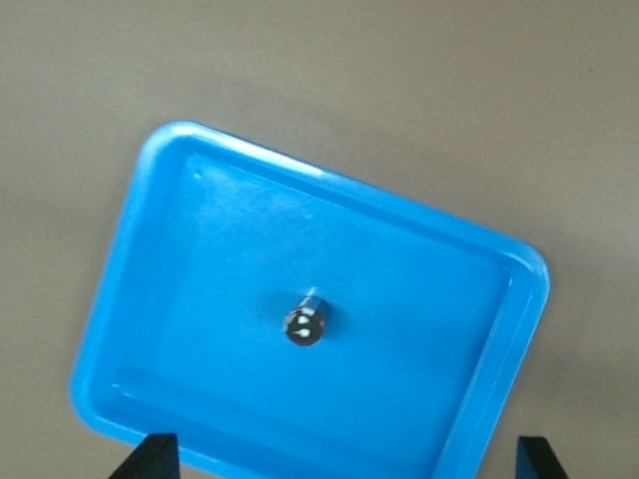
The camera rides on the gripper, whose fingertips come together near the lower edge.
Question: Looking at this frame, how far are the fingertips from the blue tray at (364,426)?
Answer: Distance is 33.8 cm.

